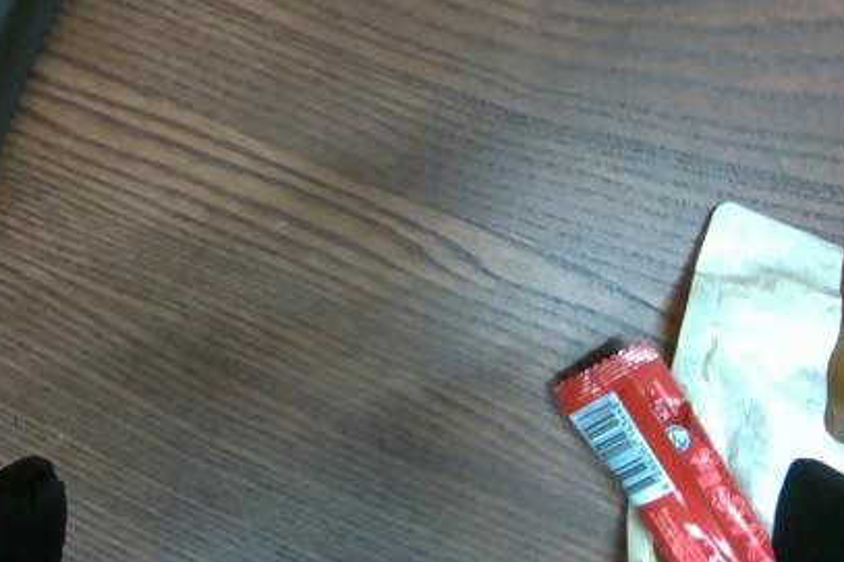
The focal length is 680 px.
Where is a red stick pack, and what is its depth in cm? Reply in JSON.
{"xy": [623, 401], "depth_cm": 20.6}
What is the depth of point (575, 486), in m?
0.218
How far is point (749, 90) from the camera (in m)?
0.224
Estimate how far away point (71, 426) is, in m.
0.224
